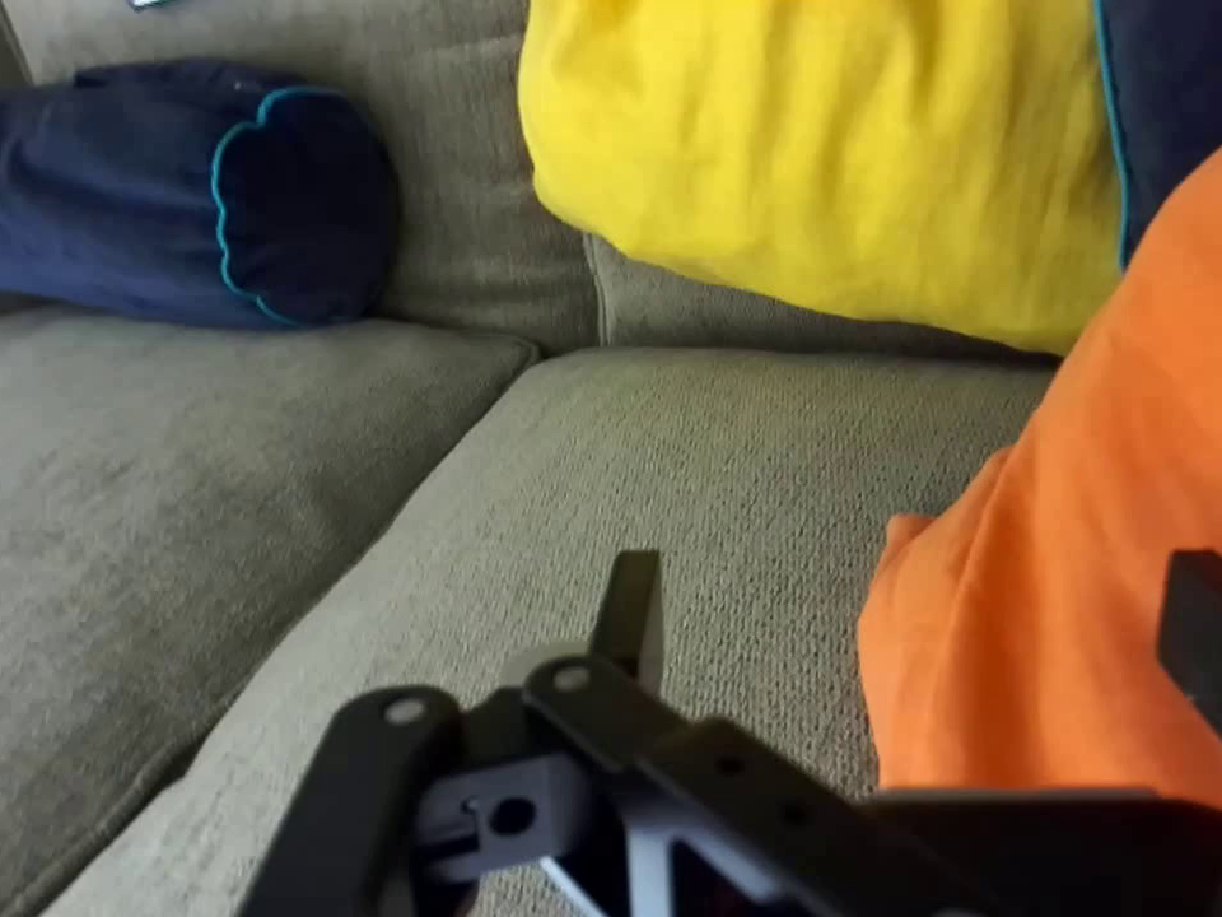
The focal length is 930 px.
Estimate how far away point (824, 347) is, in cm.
54.8
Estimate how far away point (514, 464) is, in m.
0.480
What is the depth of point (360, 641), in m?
0.417
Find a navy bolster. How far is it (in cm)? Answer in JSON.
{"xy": [150, 191], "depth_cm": 58.5}
